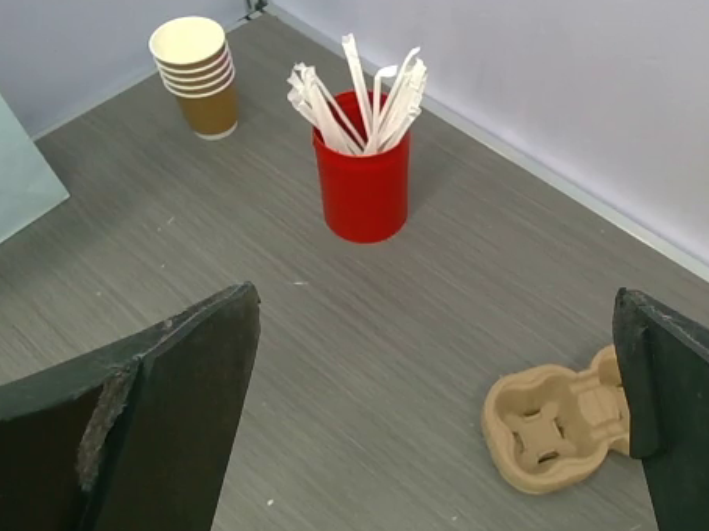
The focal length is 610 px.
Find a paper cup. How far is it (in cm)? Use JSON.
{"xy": [186, 42], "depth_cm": 74.4}
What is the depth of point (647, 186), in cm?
77.3
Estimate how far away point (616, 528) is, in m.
0.577
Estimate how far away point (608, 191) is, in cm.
81.5
